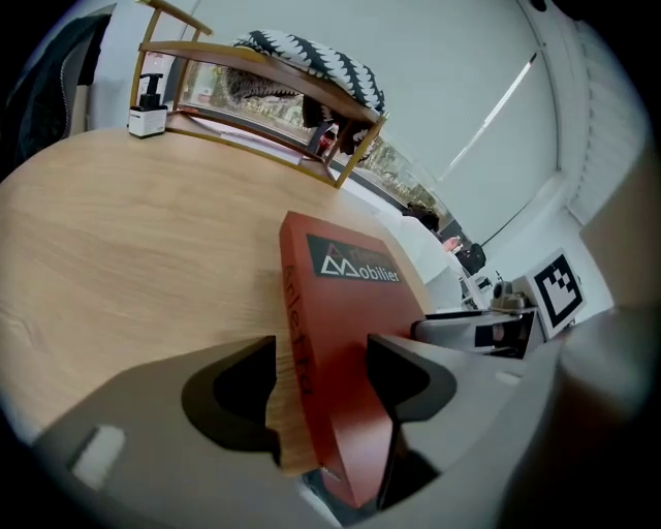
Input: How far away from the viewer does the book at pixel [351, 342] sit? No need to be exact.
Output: 10 cm
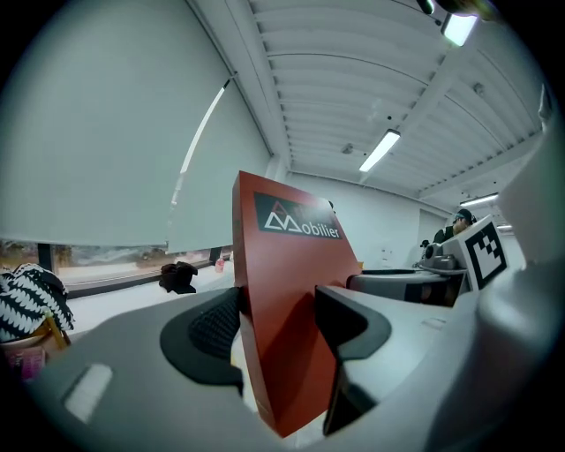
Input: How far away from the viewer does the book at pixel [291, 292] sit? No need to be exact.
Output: 9 cm
